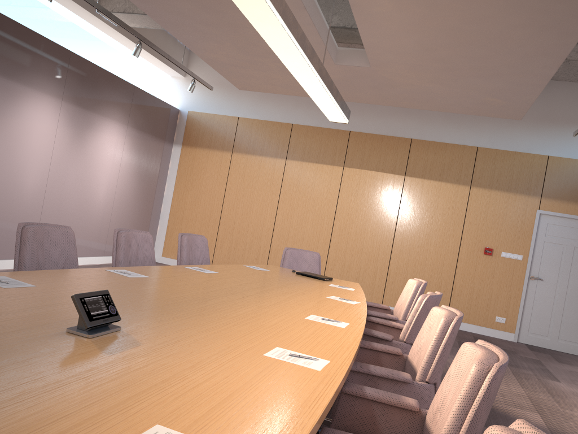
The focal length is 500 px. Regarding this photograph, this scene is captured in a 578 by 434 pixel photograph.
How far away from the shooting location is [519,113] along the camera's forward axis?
6.23 metres

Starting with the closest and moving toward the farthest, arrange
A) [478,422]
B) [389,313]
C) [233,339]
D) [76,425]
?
[76,425], [478,422], [233,339], [389,313]

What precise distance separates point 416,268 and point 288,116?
141 inches

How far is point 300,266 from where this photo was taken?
608 centimetres

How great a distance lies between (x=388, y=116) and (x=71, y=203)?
5.38 meters

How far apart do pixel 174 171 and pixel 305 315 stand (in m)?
7.47

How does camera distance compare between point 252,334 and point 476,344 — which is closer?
point 476,344

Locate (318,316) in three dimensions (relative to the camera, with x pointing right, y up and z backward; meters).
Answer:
(0.17, -0.59, -2.95)

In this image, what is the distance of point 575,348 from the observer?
25.7 feet

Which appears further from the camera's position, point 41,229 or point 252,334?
point 41,229

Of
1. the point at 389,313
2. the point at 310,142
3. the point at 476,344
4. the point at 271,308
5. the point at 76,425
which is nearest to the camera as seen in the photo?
the point at 76,425

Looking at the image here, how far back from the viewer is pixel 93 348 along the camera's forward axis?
165 cm

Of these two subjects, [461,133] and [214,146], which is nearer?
[461,133]

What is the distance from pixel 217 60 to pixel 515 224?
5347 mm

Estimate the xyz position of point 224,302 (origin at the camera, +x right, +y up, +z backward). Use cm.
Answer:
(-37, -49, -287)

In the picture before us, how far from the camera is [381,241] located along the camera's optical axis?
28.5 ft

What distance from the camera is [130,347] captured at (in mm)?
1730

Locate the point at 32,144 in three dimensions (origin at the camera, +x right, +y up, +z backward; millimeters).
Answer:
(-3358, 942, -6552)

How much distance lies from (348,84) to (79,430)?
5.77 meters

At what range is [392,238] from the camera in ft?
28.4

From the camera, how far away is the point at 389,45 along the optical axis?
4.79 metres

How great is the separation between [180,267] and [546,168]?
21.4 feet

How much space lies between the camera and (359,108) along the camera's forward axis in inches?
352
